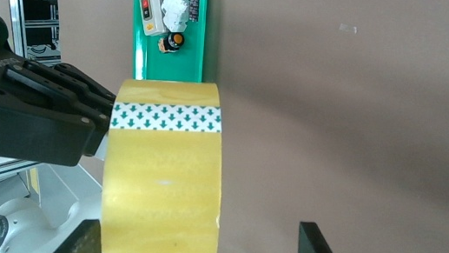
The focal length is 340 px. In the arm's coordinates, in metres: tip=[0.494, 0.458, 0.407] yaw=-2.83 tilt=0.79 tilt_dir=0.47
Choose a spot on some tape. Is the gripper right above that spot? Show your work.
Tape: at (163, 193)
Spot straight below the gripper: (203, 229)
Gap right in the picture ≈ -0.008 m
Gap up in the picture ≈ 0.022 m
Picture right, in the arm's axes = (cos(yaw), sin(yaw)) = (cos(-2.83), sin(-2.83)) = (-0.952, -0.307)
Picture up, in the arm's axes = (-sin(yaw), cos(yaw)) = (0.307, -0.952)
Move = gap right × picture right + gap up × picture up = -0.008 × (-0.952, -0.307) + 0.022 × (0.307, -0.952) = (0.014, -0.018) m
New position = tip + move = (0.494, 0.458) + (0.014, -0.018) = (0.508, 0.440) m
Length of the move = √(0.014² + (-0.018)²) = 0.023 m
Lined up (within 0.02 m)? 0.023 ≥ 0.02, so no
